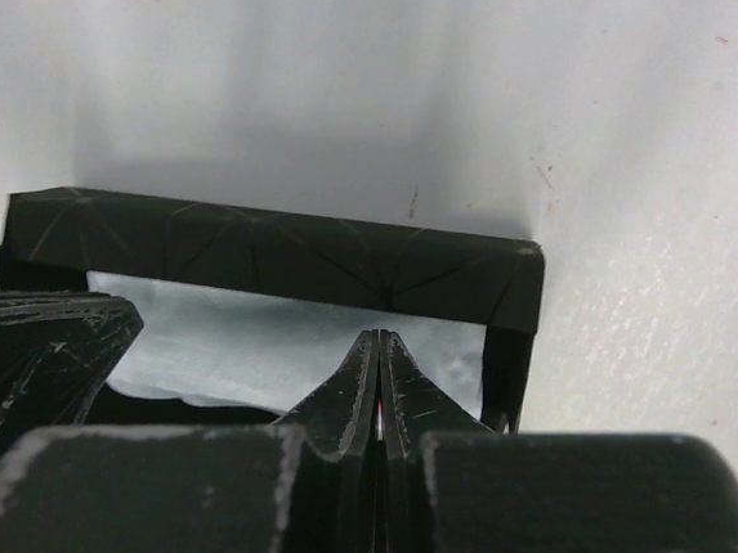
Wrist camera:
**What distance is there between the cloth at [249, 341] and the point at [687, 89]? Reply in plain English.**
14.7 centimeters or so.

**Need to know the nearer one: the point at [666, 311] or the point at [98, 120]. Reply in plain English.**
The closer one is the point at [666, 311].

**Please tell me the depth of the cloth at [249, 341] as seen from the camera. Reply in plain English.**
Around 16.7 centimeters.

